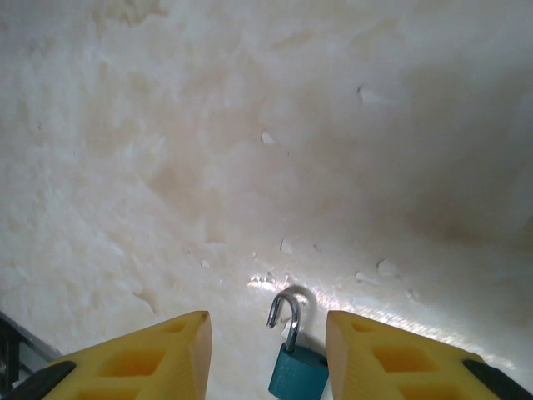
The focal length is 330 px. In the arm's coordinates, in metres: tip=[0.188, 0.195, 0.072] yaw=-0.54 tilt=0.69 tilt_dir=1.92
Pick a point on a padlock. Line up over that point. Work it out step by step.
Padlock: at (297, 373)
Going straight down, the gripper lands at: (344, 276)
Gap right in the image ≈ -0.017 m
Gap up in the image ≈ -0.045 m
Image right, in the arm's axes = (cos(yaw), sin(yaw)) = (cos(-0.54), sin(-0.54)) = (0.858, -0.514)
Image up, in the arm's axes = (-sin(yaw), cos(yaw)) = (0.514, 0.858)
Move = gap right × image right + gap up × image up = -0.017 × (0.858, -0.514) + (-0.045) × (0.514, 0.858) = (-0.038, -0.030) m
Goal = tip + move = (0.188, 0.195) + (-0.038, -0.030) = (0.150, 0.165) m
Distance to move = √((-0.038)² + (-0.030)²) = 0.048 m
Lined up already (within 0.02 m)? 0.048 ≥ 0.02, so no
